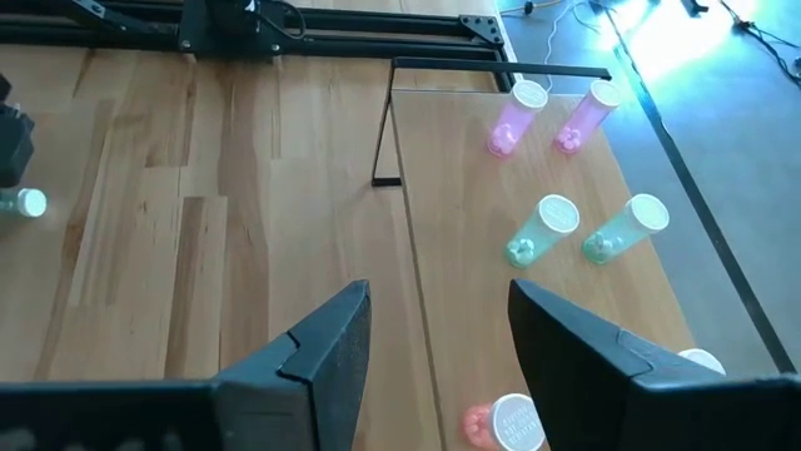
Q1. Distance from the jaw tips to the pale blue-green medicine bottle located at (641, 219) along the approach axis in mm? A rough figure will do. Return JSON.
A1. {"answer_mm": 144}

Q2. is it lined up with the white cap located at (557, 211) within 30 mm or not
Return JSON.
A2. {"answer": false}

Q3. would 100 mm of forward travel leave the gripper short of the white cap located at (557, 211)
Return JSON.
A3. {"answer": true}

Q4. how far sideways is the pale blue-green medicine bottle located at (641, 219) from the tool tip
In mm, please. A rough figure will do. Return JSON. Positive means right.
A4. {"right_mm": 135}

